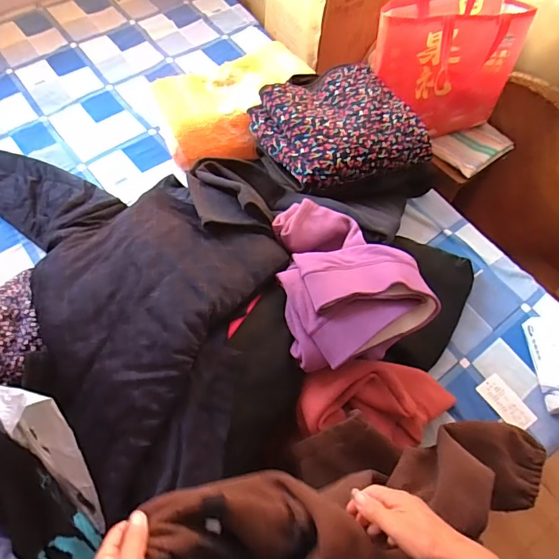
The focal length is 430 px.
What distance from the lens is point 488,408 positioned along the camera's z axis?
0.80m

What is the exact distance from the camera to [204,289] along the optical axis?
63.3 centimetres

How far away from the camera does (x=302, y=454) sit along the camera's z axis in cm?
67.0

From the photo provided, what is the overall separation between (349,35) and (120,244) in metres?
0.86

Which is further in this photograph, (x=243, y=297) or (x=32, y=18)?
(x=32, y=18)

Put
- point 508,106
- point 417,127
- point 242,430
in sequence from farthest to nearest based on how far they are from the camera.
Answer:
point 508,106 > point 417,127 > point 242,430

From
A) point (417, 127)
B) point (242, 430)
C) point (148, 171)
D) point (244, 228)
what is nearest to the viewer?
point (242, 430)

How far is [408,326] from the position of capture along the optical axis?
0.68 meters

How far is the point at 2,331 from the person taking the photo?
0.66 m

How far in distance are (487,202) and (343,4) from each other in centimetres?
72.9

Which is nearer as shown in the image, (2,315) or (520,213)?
(2,315)

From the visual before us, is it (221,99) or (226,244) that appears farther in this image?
(221,99)

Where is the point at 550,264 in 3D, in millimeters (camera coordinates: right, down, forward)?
(855, -48, 1356)

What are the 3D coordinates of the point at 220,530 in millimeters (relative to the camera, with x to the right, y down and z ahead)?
(-64, 276, 471)

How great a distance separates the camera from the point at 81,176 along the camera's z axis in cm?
102.4

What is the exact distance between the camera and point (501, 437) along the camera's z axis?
73.3 centimetres

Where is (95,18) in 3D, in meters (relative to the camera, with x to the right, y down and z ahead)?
(-0.561, -0.794, 1.308)

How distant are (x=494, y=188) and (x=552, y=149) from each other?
20.0cm

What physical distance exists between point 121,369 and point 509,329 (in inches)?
29.41

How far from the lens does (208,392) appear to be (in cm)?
61.0

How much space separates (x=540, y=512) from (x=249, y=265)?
41.06 inches

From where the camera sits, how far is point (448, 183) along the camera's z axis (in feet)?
3.75

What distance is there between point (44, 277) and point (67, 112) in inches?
24.91
